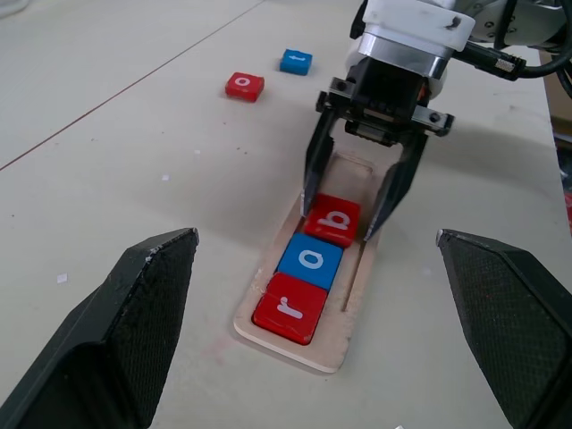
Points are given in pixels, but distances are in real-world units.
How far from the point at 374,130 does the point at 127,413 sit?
208 millimetres

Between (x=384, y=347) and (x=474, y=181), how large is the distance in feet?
0.565

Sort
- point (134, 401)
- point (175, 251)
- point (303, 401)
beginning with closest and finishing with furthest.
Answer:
point (134, 401)
point (175, 251)
point (303, 401)

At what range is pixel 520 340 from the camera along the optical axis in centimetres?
6.7

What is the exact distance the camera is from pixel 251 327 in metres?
0.178

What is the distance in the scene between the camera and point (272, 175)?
253 mm

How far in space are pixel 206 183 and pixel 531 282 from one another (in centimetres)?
20.3

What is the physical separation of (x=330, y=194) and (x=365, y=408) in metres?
0.137

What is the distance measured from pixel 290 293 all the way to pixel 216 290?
0.040 meters

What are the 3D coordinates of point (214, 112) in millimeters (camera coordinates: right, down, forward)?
(-61, -88, 298)

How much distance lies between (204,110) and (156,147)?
0.061 meters

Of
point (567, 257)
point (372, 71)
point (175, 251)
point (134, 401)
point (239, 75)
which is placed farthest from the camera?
point (239, 75)

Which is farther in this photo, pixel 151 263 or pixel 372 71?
pixel 372 71

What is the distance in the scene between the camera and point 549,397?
0.197 feet

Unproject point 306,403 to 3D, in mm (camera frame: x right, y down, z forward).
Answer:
(9, 86, 159)

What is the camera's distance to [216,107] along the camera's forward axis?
0.997 ft

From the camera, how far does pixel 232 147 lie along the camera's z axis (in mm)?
269

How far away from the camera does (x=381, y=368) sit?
0.175 meters

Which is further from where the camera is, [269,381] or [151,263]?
[269,381]

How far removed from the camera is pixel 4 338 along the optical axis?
15.8 centimetres

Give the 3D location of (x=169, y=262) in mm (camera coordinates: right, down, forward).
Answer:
(-27, 11, 80)

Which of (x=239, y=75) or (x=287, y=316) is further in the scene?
(x=239, y=75)

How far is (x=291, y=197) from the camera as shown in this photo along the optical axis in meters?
0.241
